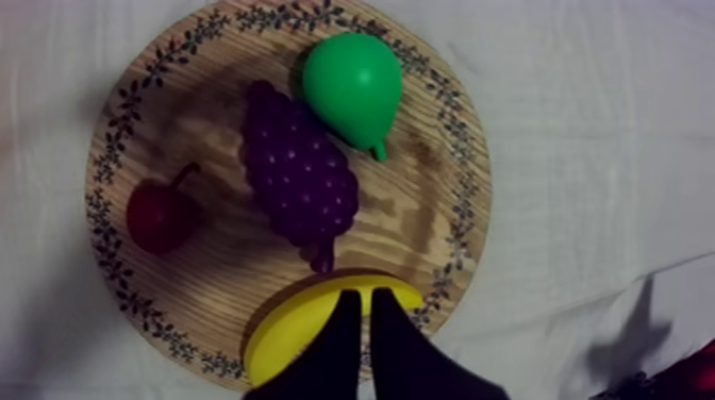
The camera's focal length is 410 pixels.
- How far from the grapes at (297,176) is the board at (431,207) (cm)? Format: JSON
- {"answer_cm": 12.4}
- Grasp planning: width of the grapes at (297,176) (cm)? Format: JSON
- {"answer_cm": 6.5}
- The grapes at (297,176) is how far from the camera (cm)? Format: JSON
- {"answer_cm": 25.9}
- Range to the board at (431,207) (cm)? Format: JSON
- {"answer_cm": 33.1}
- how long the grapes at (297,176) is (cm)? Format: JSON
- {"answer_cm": 11.1}
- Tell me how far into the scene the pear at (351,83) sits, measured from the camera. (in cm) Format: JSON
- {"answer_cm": 24.6}
